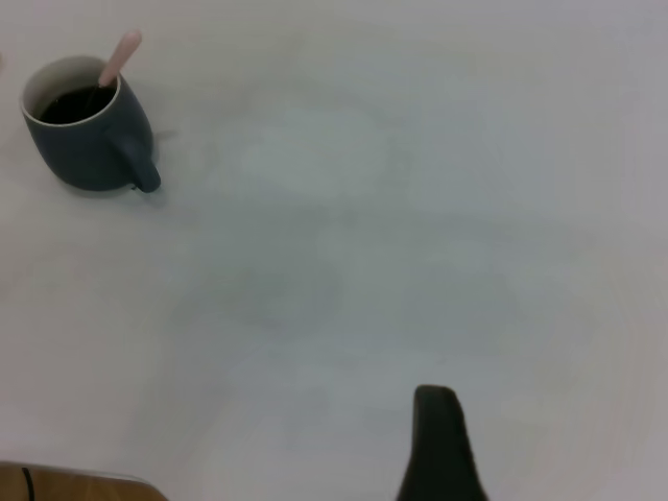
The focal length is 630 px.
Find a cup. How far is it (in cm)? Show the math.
Position in the image: (89, 146)
Opposite edges: (41, 157), (141, 107)
Span in the image = √((141 - 41)² + (157 - 107)²) = 112 px
Actual span ≈ 9.5 cm
Distance from the camera = focal length · actual span / span in the image = 630 · 9.5 / 112 = 53.4 cm
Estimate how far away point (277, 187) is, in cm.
59.3
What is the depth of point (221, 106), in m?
0.639
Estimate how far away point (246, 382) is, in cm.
49.9
